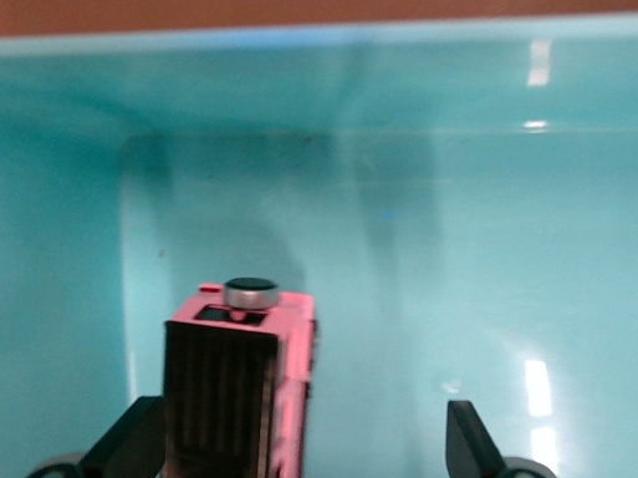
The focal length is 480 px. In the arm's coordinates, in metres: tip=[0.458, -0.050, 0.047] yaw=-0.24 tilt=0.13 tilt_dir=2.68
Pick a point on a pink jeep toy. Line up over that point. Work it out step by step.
Pink jeep toy: at (238, 413)
Going straight down, the gripper lands at: (324, 373)
Offset right in the picture ≈ -0.021 m
Offset up in the picture ≈ 0.003 m
Picture right, in the arm's axes = (cos(yaw), sin(yaw)) = (cos(-0.24), sin(-0.24)) = (0.971, -0.238)
Picture up, in the arm's axes = (-sin(yaw), cos(yaw)) = (0.238, 0.971)
Move = offset right × picture right + offset up × picture up = -0.021 × (0.971, -0.238) + 0.003 × (0.238, 0.971) = (-0.020, 0.008) m
Goal = tip + move = (0.458, -0.050) + (-0.020, 0.008) = (0.438, -0.042) m
Length of the move = √((-0.020)² + 0.008²) = 0.022 m
Already lined up (within 0.02 m)? 0.022 ≥ 0.02, so no
